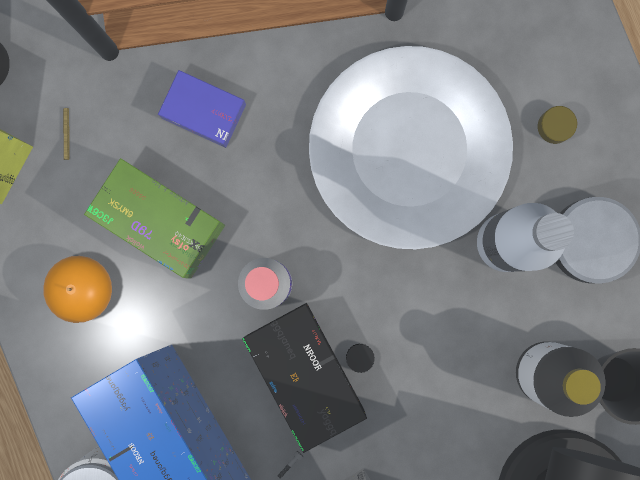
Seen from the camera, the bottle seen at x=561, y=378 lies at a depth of 96.7 cm.
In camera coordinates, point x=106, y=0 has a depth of 96.2 cm.
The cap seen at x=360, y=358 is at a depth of 108.8 cm.
